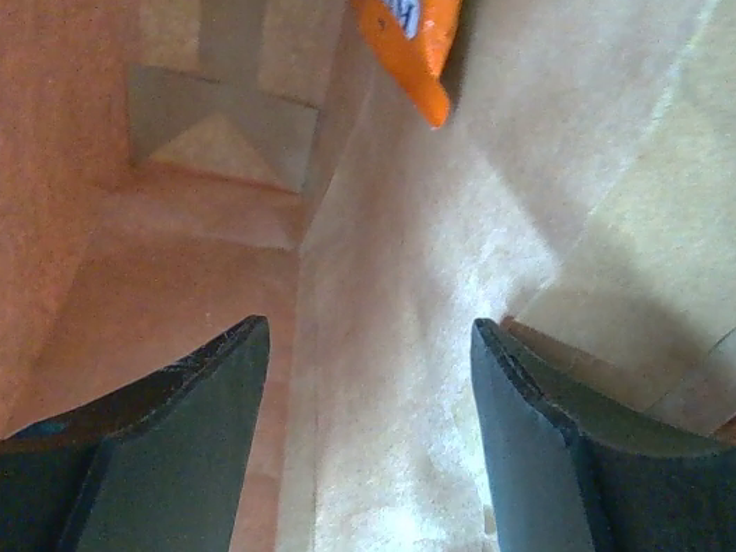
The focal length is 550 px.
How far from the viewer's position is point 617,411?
8.4 cm

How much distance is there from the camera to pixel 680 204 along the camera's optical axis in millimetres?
92

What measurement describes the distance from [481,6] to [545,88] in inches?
1.78

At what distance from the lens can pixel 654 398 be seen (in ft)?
0.32

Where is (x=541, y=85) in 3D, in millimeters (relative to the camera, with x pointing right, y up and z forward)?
(42, 46, 129)

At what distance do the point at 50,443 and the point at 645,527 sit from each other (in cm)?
6.6

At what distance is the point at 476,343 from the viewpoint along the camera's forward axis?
13.8 centimetres

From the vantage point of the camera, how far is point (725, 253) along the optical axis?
3.30 inches

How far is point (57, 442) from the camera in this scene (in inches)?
2.65

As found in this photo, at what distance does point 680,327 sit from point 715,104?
38 millimetres

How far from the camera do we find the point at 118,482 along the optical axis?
0.233ft

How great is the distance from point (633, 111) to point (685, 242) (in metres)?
0.03

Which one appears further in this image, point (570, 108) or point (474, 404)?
point (474, 404)

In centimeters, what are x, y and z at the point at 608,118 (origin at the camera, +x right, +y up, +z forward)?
(4.9, 3.2, 10.7)

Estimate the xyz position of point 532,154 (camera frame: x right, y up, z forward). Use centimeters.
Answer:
(4.1, 3.0, 13.2)

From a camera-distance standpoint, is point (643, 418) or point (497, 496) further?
point (497, 496)

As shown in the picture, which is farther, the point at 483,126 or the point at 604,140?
the point at 483,126

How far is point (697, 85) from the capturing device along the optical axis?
88 millimetres

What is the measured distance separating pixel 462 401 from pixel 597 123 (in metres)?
0.09

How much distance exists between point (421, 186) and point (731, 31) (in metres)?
0.12

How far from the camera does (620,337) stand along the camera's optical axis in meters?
0.11

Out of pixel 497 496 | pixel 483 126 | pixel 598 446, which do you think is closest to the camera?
pixel 598 446

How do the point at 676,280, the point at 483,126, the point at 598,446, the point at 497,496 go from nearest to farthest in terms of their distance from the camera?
the point at 598,446 → the point at 676,280 → the point at 497,496 → the point at 483,126
